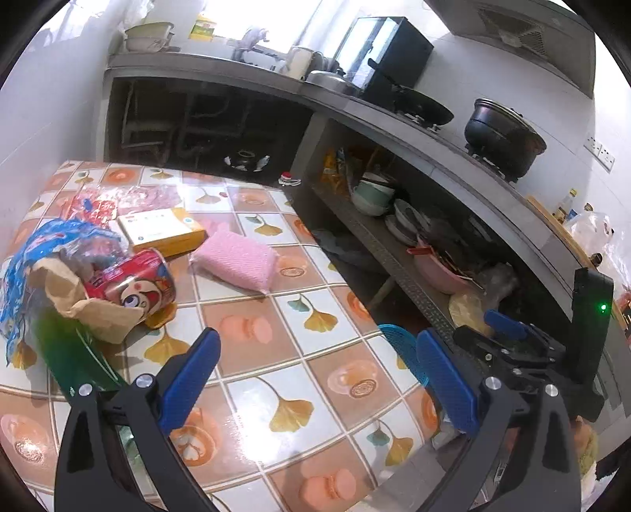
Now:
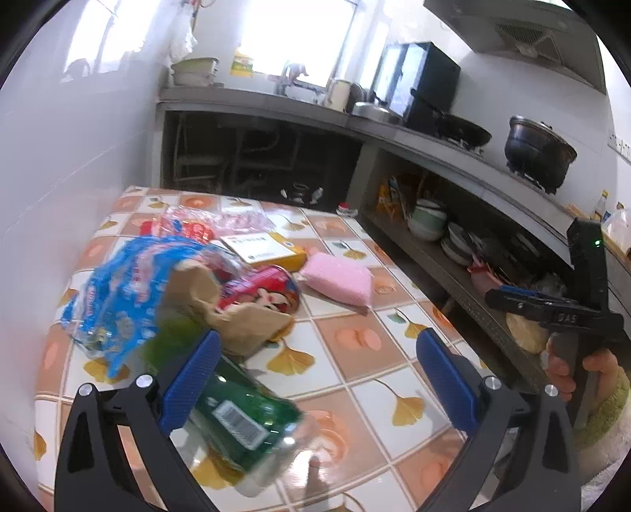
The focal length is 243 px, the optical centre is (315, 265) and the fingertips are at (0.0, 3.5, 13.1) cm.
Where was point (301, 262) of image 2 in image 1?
[200, 240]
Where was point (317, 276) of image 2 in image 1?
[209, 257]
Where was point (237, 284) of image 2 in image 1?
[109, 272]
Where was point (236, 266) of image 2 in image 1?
[117, 250]
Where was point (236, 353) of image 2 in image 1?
[107, 342]
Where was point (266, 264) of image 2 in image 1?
[150, 246]
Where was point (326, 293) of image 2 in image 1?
[220, 275]
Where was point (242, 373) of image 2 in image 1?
[101, 365]
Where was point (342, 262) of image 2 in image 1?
[244, 240]
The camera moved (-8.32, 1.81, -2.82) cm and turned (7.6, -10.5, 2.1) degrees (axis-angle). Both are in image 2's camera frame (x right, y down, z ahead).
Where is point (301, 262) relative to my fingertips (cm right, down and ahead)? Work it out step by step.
Match in image 1: (200, 240)
Lens distortion: too large to triangulate
Depth by eye ≈ 37.6 cm
Right of the camera = (x − centre x) × depth / focal length = (301 − 315) × 37.6 / 243 = -2.2 cm
Down from the camera = (y − centre y) × depth / focal length = (262 − 265) × 37.6 / 243 = -0.5 cm
From the fingertips = (right, down, depth) − fingertips = (-2.2, -0.5, 37.6) − (0.0, 3.5, 13.1) = (-2.2, -4.0, 24.5) cm
Would closing now pinch that exact spot? no
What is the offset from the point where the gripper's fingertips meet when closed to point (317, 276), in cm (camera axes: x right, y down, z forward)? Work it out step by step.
Match in image 1: (209, 257)
Lens distortion: too large to triangulate
Depth by eye ≈ 33.3 cm
Right of the camera = (x − centre x) × depth / focal length = (317 − 315) × 33.3 / 243 = 0.3 cm
Down from the camera = (y − centre y) × depth / focal length = (276 − 265) × 33.3 / 243 = 1.5 cm
From the fingertips = (right, down, depth) − fingertips = (0.3, 1.5, 33.3) − (0.0, 3.5, 13.1) = (0.3, -2.0, 20.2) cm
Would closing now pinch that exact spot? no
